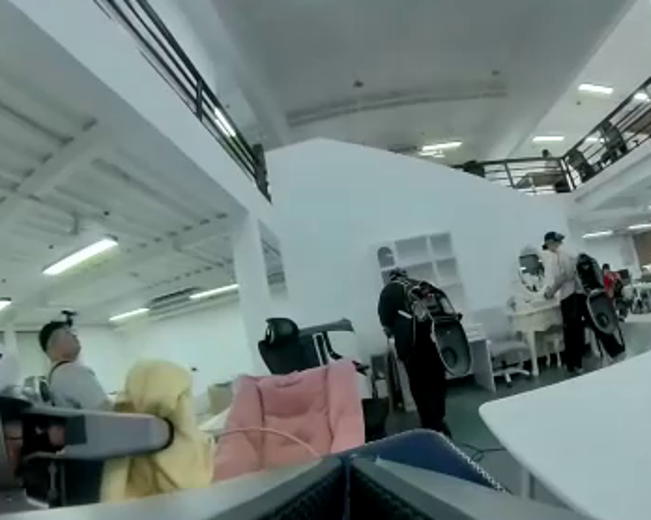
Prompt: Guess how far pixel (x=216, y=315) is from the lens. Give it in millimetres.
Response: About 5028 millimetres from the camera.

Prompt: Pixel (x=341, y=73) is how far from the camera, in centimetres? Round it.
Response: Around 552 centimetres.

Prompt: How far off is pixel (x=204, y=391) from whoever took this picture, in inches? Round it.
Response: Maybe 184 inches.

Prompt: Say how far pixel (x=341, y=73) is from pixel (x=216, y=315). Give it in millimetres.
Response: ~5395 millimetres

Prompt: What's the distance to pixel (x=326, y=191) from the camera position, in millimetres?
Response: Pixel (x=326, y=191) sits about 3673 millimetres away.

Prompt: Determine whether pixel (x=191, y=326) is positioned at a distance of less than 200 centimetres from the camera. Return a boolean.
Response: False

